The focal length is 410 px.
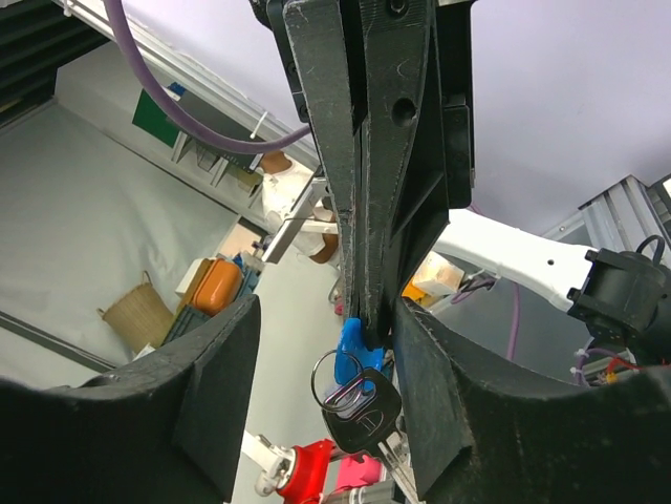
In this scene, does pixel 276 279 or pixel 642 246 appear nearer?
pixel 642 246

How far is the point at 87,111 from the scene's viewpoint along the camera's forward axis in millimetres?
3076

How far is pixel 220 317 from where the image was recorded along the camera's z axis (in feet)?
0.380

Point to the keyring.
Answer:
(353, 341)

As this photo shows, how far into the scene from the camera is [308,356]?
8.714ft

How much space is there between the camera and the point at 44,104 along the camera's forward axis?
3088 mm

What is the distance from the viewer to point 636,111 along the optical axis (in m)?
0.578

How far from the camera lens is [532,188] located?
2.306 ft

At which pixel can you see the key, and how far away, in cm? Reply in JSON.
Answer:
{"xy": [362, 413], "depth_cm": 12.7}

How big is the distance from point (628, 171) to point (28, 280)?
113.45 inches

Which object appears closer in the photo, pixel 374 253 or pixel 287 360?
pixel 374 253

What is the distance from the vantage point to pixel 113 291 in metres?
2.597

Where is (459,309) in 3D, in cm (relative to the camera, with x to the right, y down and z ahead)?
(26.7, 12.3, 86.9)

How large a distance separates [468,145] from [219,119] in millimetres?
787

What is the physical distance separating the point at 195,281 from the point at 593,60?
2.363 metres

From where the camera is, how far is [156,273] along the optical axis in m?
2.798

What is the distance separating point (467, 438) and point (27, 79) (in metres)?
3.701

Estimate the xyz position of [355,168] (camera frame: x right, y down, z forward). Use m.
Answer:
(0.008, -0.029, 0.145)

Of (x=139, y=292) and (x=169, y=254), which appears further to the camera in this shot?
(x=169, y=254)
